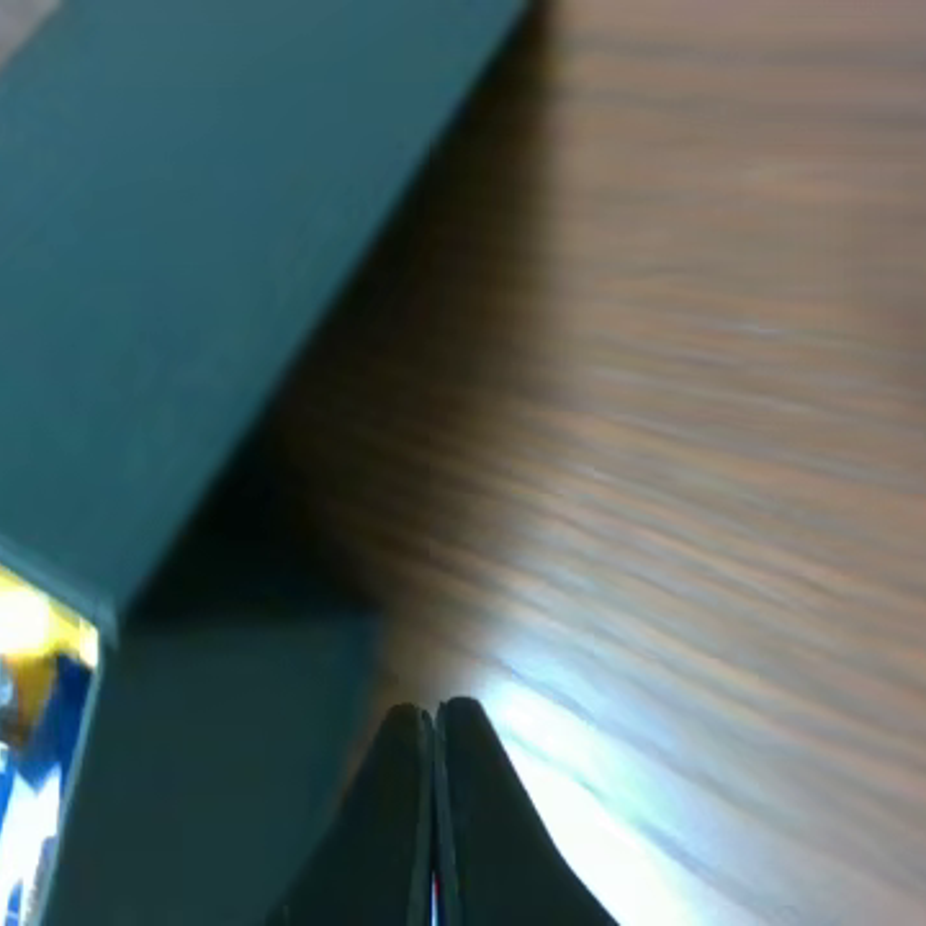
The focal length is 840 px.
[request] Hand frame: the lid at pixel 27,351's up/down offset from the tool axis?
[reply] 1.4 cm up
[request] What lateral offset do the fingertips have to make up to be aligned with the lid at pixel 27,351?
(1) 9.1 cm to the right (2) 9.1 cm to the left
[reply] 2
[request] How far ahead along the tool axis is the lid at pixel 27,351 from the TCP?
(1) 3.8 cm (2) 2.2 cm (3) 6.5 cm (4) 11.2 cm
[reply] 4
